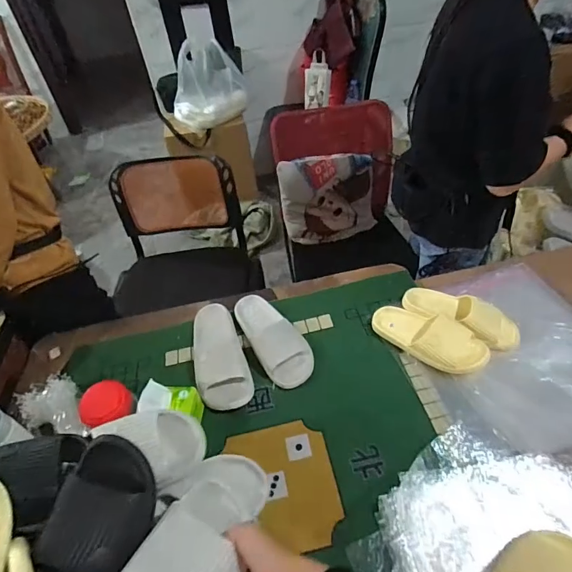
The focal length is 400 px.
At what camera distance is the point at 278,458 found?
28.33 inches

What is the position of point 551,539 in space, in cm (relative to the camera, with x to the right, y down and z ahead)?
(36.9, 35.2, 55.4)

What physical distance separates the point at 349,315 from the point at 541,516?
48.3 cm

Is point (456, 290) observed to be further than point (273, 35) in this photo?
No

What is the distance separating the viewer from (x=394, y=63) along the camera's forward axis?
2.00 metres

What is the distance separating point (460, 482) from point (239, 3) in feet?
6.69

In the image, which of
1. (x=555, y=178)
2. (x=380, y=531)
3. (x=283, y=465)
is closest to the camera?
(x=380, y=531)

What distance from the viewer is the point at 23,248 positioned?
0.85 meters

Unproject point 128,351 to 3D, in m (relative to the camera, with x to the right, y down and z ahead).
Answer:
(-0.367, 0.153, 0.927)

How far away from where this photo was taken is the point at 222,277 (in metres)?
1.32

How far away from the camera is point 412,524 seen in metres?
0.59

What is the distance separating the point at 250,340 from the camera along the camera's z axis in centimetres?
87.5

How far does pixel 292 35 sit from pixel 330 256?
1.21 meters

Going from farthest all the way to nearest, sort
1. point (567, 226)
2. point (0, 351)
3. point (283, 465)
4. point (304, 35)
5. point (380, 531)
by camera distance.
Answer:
point (304, 35), point (567, 226), point (0, 351), point (283, 465), point (380, 531)

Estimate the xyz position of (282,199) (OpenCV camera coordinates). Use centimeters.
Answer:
(-1.3, -30.3, 139.2)

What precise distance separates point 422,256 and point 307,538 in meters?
0.74

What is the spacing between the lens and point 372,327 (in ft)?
2.87

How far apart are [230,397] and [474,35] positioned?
32.56 inches

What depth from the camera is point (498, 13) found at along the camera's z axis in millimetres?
696

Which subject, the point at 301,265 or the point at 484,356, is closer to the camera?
the point at 484,356

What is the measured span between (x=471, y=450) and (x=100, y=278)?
197.0 centimetres

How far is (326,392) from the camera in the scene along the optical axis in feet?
2.60

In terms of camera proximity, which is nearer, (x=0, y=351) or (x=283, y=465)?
(x=283, y=465)
